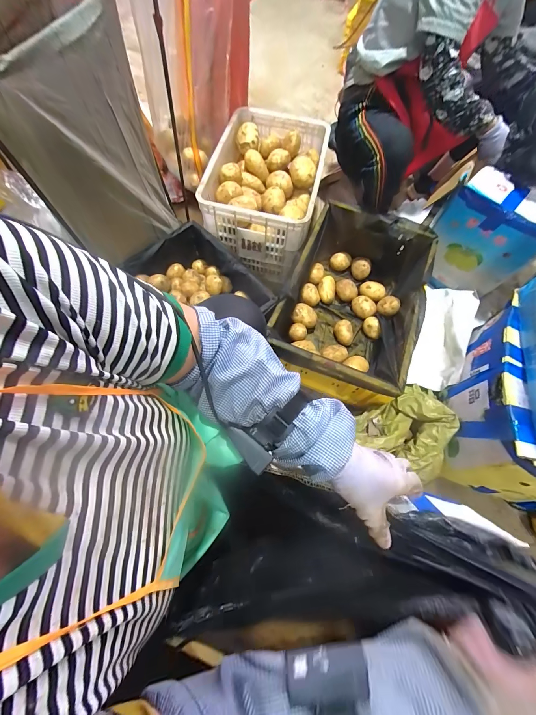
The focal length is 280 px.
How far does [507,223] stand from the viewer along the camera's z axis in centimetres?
82.5

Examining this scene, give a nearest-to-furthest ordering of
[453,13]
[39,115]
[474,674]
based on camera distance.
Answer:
[474,674], [39,115], [453,13]

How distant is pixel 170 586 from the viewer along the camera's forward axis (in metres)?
0.292

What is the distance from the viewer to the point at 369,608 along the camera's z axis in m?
0.350

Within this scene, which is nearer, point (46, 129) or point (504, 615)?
point (504, 615)

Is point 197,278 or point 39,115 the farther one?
point 197,278

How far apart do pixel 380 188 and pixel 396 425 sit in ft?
2.479

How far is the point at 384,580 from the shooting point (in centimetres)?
36.7

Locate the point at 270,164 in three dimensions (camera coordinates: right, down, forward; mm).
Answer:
(8, -697, 1028)

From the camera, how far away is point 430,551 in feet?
1.123

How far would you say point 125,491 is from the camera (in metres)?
0.248

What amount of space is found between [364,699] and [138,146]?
102.7 centimetres

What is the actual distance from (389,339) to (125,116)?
3.104ft

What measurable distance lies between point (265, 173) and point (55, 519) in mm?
1198

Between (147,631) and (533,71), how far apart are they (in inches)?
62.58

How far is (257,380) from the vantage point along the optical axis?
1.131ft

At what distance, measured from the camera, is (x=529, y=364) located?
62.2cm

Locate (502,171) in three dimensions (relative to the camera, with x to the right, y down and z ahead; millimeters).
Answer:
(733, -582, 887)

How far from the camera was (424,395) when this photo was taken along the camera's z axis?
2.608 feet

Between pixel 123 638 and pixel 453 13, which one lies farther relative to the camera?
pixel 453 13

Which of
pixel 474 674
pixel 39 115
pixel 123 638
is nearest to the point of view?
pixel 123 638

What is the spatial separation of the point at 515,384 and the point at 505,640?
19.63 inches

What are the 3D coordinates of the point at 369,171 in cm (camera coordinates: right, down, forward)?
(31.9, -58.6, 89.5)
